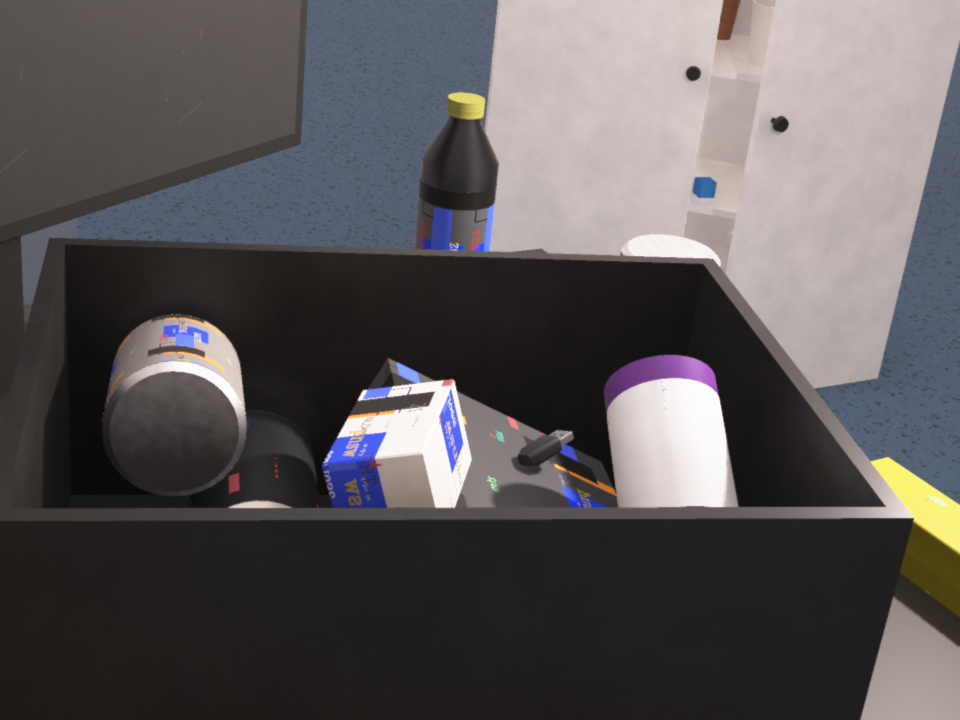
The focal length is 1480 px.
> Hey, which is nearer the camera, the point at (848, 673) or the bottle at pixel (458, 181)? Answer in a sentence.
The point at (848, 673) is nearer.
> The can at pixel (175, 406) vs the point at (434, 186): is the first one nearer the camera? Reply YES or NO.
YES.
> How far does the plug at pixel (544, 448) sit from the box at pixel (400, 449)? Roughly is fine. Tell me briefly.
Straight line: 17 centimetres.
